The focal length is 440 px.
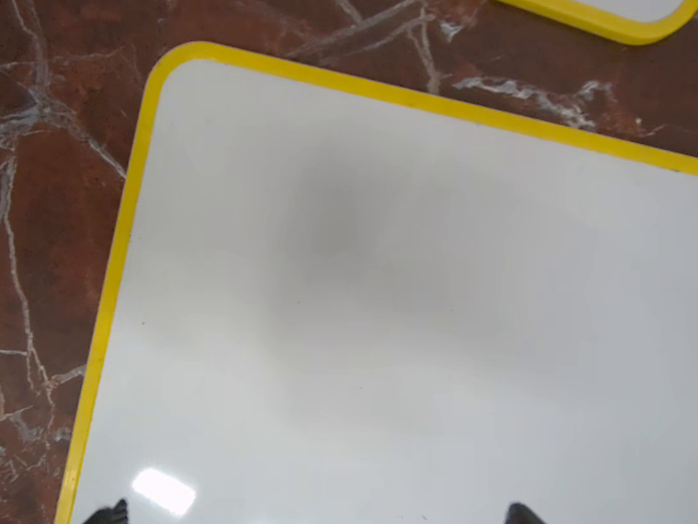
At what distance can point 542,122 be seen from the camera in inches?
6.77

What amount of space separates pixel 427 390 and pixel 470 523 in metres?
0.049

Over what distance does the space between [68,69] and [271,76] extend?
0.080m

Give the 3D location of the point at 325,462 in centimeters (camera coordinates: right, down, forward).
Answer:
(-1.0, 7.1, 16.2)

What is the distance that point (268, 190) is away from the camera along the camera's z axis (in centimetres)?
16.4

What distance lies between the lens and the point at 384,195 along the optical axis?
167mm

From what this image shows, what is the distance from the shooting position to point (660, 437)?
173 mm

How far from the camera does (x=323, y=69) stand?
0.170 metres

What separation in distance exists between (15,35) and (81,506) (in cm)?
17.3

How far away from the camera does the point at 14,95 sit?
0.160 m

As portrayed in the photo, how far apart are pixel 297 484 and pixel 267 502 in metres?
0.013

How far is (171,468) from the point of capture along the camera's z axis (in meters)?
0.158

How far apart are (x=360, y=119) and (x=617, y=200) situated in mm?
99

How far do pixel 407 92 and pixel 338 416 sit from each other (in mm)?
117

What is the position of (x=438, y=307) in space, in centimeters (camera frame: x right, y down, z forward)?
(3.2, 1.6, 16.7)

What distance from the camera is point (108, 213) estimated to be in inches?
6.37

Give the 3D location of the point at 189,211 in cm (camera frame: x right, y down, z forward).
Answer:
(-6.1, -1.8, 16.1)

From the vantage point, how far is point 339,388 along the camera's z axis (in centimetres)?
16.4
